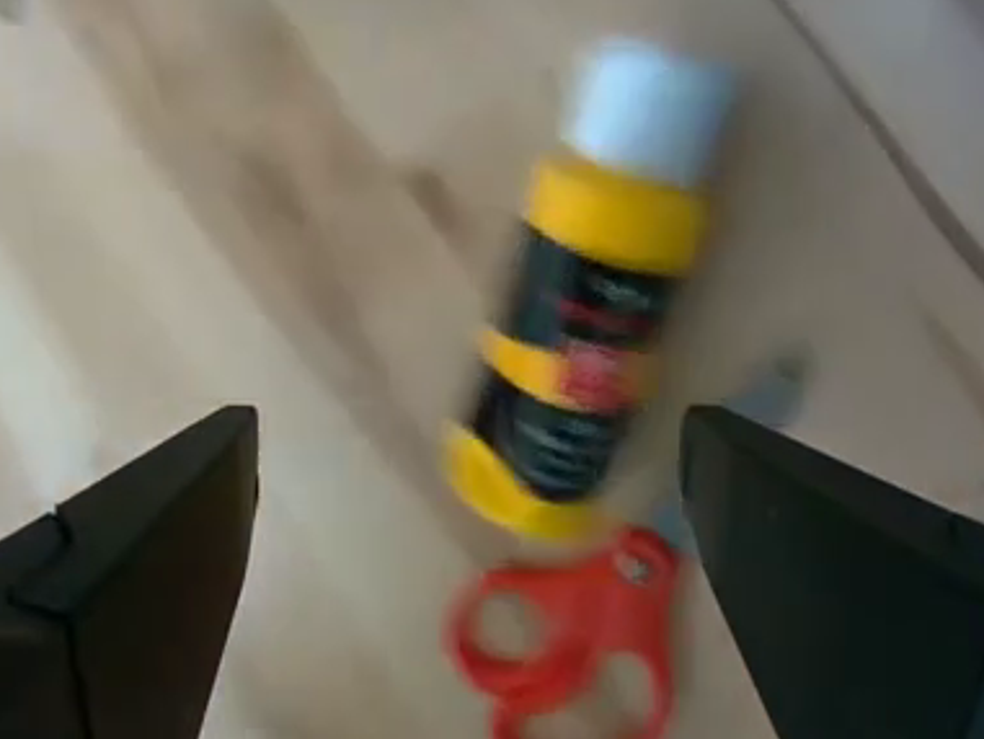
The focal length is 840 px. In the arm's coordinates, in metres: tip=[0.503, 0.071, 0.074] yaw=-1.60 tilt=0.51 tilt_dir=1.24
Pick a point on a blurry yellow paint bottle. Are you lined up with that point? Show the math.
Blurry yellow paint bottle: at (579, 290)
Spot straight below the gripper: (586, 346)
Error right in the image ≈ -0.001 m
Error up in the image ≈ 0.011 m
Image right, in the arm's axes = (cos(yaw), sin(yaw)) = (cos(-1.60), sin(-1.60)) = (-0.029, -1.000)
Image up, in the arm's axes = (-sin(yaw), cos(yaw)) = (1.000, -0.029)
Move = error right × image right + error up × image up = -0.001 × (-0.029, -1.000) + 0.011 × (1.000, -0.029) = (0.011, 0.001) m
New position = tip + move = (0.503, 0.071) + (0.011, 0.001) = (0.514, 0.072) m
Length of the move = √(0.011² + 0.001²) = 0.011 m
Lined up (within 0.02 m)? 0.011 < 0.02, so yes
